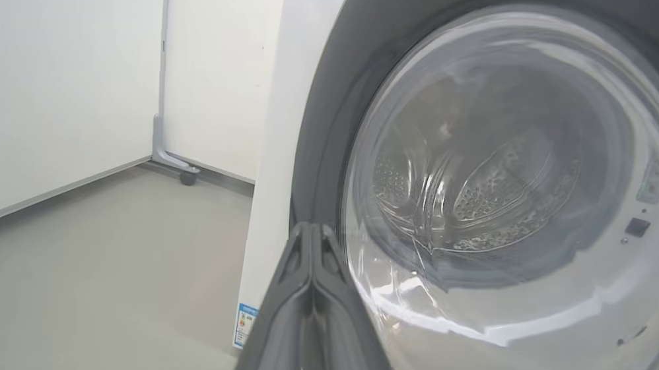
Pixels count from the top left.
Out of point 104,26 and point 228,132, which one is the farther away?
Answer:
point 228,132
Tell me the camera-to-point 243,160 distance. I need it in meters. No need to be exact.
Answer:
1.10
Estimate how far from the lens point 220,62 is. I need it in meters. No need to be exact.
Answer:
0.99
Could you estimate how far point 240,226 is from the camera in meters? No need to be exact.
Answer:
0.98
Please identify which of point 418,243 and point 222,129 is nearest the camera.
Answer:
point 418,243
